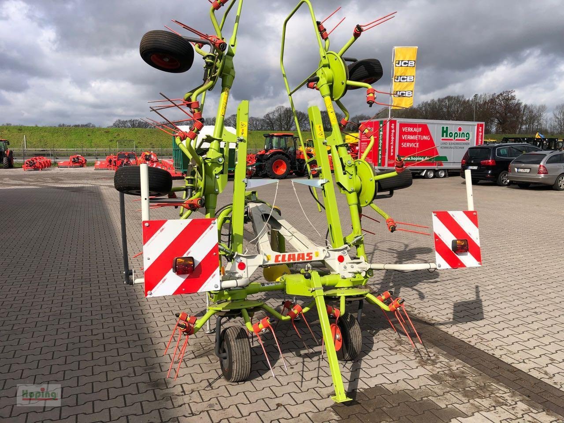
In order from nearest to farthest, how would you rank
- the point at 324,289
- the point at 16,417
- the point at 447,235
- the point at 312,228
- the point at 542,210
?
the point at 16,417
the point at 447,235
the point at 324,289
the point at 312,228
the point at 542,210

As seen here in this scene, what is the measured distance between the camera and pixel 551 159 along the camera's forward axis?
1589 centimetres

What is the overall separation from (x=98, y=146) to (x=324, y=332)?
6073 cm

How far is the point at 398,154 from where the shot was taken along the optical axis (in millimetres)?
20953

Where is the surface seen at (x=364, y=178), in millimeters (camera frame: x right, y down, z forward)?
(796, -321, 4098)

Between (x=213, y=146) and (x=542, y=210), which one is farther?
(x=542, y=210)

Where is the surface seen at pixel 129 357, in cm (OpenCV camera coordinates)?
(-132, 127, 370)

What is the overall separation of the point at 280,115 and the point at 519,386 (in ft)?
124

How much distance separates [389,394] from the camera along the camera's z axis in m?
3.10

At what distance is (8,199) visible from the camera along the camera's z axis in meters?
14.4

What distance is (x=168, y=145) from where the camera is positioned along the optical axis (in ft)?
202

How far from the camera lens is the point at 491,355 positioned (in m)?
3.73

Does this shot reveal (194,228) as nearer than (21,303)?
Yes

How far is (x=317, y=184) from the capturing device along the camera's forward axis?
4.03 meters

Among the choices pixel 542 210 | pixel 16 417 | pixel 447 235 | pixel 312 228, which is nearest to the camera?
pixel 16 417

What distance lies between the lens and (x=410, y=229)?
31.7ft

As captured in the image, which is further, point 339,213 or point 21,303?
point 339,213

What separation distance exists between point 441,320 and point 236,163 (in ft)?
8.97

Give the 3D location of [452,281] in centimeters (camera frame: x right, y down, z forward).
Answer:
(234, 96, 585)

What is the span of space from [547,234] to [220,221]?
7.43 meters

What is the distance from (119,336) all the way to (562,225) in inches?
378

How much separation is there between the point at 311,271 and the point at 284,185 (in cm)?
1746

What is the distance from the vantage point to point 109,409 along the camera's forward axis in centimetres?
293
